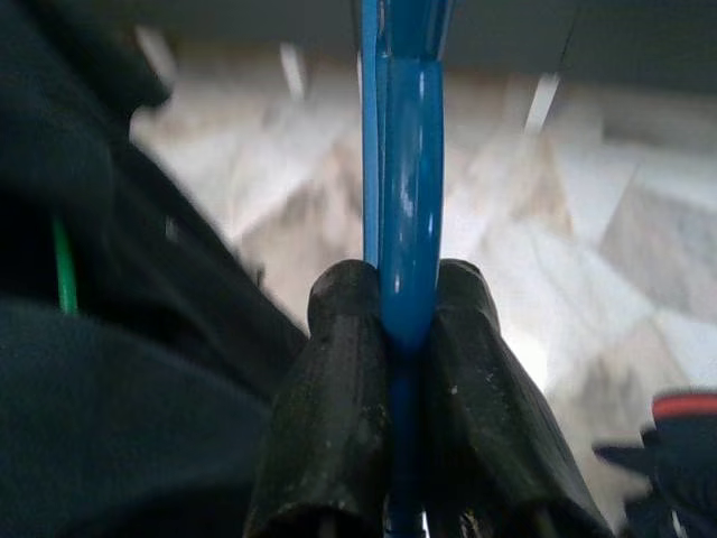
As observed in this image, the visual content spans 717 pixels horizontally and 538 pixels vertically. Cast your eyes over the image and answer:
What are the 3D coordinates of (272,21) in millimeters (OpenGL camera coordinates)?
(-170, 473, -841)

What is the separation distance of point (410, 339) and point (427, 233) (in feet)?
0.056

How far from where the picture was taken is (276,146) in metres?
1.054

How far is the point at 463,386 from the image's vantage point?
0.198ft

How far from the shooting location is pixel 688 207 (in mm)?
838

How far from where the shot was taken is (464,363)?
63mm

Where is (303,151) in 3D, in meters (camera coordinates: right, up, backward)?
(-0.136, 0.275, -1.033)

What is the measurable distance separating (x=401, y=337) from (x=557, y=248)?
0.849 meters

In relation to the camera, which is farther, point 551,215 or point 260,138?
point 260,138

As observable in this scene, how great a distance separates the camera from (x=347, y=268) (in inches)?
3.48

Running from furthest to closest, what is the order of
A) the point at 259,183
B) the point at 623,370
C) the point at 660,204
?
1. the point at 259,183
2. the point at 660,204
3. the point at 623,370

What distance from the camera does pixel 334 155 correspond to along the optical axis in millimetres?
1012

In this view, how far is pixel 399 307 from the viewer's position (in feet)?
0.232

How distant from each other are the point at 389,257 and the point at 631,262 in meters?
0.882

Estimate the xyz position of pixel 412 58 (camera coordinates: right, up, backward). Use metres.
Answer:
(0.008, 0.032, -0.067)

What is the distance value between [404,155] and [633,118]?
1.087 metres

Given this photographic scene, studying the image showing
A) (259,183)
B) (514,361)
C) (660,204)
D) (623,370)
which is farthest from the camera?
(259,183)

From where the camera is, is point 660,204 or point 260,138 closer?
point 660,204

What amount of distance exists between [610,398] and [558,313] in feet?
0.517

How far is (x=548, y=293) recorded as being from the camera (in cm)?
80.1

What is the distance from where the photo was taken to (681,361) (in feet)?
2.347

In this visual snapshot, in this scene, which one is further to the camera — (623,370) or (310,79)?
(310,79)

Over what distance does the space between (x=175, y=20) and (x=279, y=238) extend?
483 millimetres
